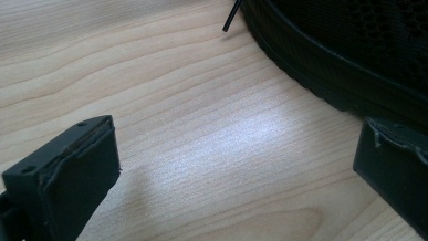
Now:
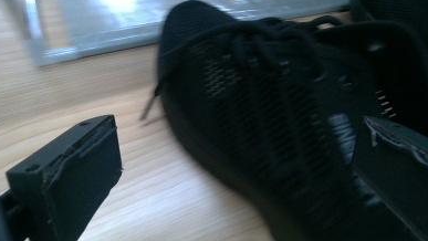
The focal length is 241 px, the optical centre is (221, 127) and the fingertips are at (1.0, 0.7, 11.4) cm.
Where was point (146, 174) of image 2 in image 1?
[231, 96]
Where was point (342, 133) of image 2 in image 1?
out of view
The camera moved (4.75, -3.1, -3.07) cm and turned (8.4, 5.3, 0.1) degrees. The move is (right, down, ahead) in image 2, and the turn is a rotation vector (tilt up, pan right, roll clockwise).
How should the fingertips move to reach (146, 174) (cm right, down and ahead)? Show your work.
Match in image 1: (231, 96)
Lens distortion: small
With the camera's turn undone = (231, 96) rotated by (-8.4, -5.3, -0.1) degrees = (209, 132)
Shift in x = 209 - 146 = 63 px
Pixels from centre = 209 - 221 = -12 px
Depth = (focal length · move right - pixels from centre · move ahead) / shift = (241 · 4.75 - (-12) · (-3.07)) / 63 = (1144.75 - 36.84) / 63 = 1107.91 / 63 = 17.6 cm
Right of the camera = (x - centre x) · depth / focal length = (146 - 221) · 17.6 / 241 = -5.5 cm
Down from the camera = (y - centre y) · depth / focal length = (174 - 127) · 17.6 / 241 = 3.4 cm
From the fingertips = (right, down, depth) - fingertips = (-5.5, 3.4, 17.6) - (1.0, 0.7, 11.4) = (-6.5, 2.7, 6.2) cm
Would closing now pinch that exact spot? no
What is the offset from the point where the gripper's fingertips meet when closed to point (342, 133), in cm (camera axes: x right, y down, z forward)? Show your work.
Match in image 1: out of view, so can't triangulate
Depth ≈ 14.0 cm
Right of the camera = (x - centre x) · depth / focal length = (342 - 221) · 14.0 / 241 = 7.0 cm
Down from the camera = (y - centre y) · depth / focal length = (133 - 127) · 14.0 / 241 = 0.3 cm
From the fingertips = (right, down, depth) - fingertips = (7.0, 0.3, 14.0) - (1.0, 0.7, 11.4) = (6.0, -0.4, 2.6) cm
Would closing now pinch that exact spot? no
